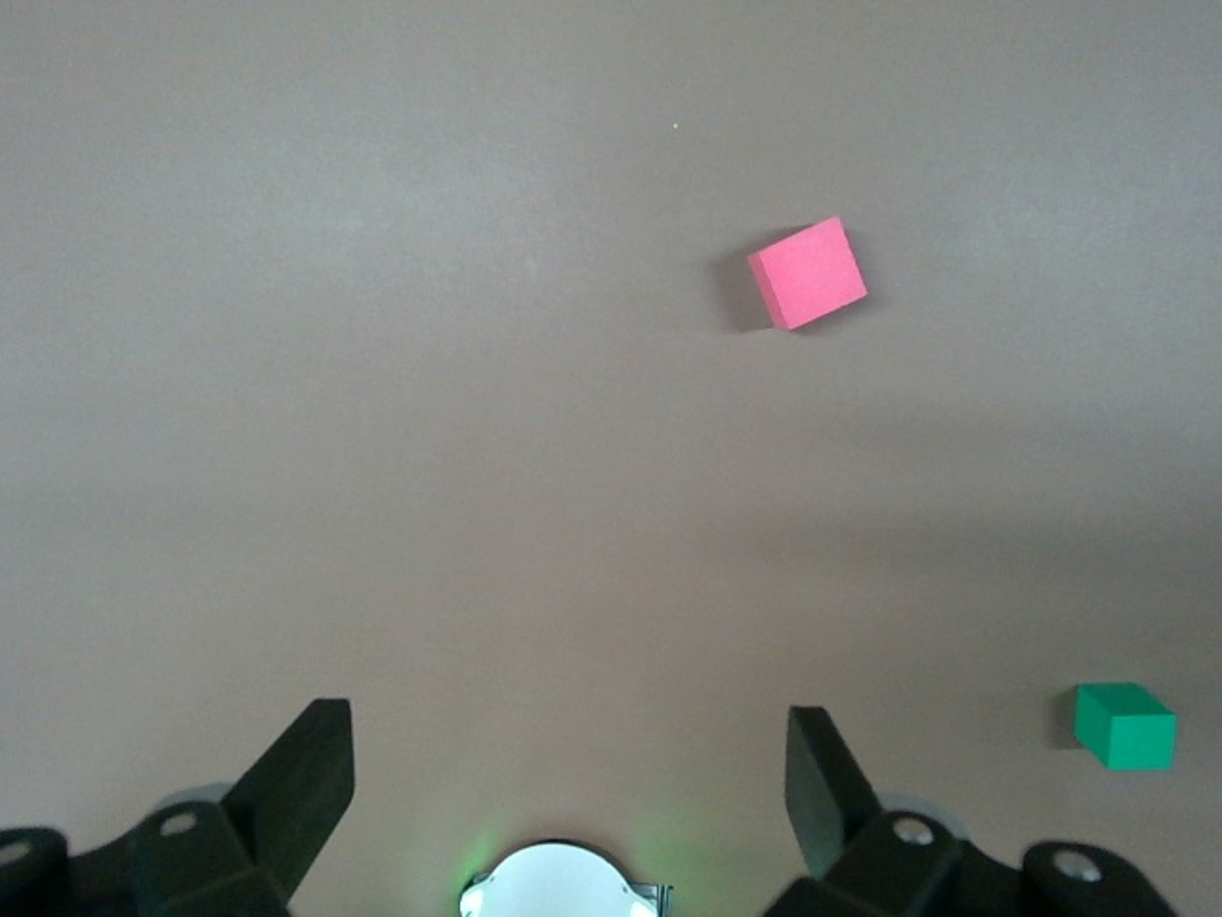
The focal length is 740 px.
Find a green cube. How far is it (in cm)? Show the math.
Location: (1121, 721)
Opposite edges: (1125, 682), (1125, 768)
Apparent size = 768 - 682 = 86 px
Physical size ~ 7.2 cm
Distance = focal length * physical size / apparent size = 740 * 7.2 / 86 = 62.0 cm
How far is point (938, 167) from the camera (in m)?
0.550
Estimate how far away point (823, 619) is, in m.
0.634
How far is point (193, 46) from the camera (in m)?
0.560
